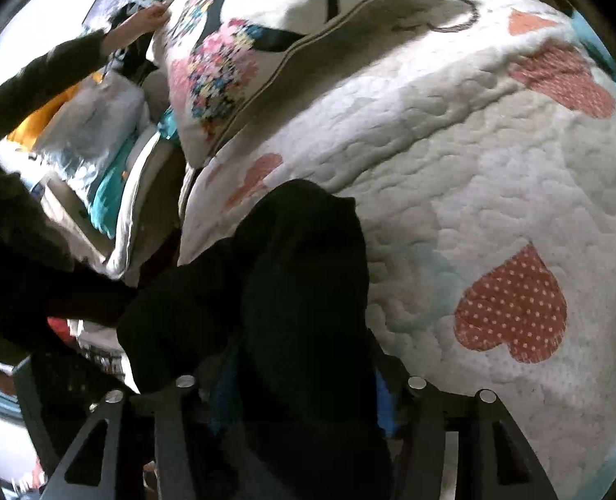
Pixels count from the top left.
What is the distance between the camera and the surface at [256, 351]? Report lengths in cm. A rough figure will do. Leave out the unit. 10
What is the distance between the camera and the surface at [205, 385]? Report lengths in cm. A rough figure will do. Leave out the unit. 7
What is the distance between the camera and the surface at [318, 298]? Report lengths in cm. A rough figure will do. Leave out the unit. 11
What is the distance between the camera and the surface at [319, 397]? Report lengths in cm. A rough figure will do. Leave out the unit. 8
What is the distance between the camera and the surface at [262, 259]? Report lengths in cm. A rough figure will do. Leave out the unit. 12
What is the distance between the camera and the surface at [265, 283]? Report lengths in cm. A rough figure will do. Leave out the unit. 11
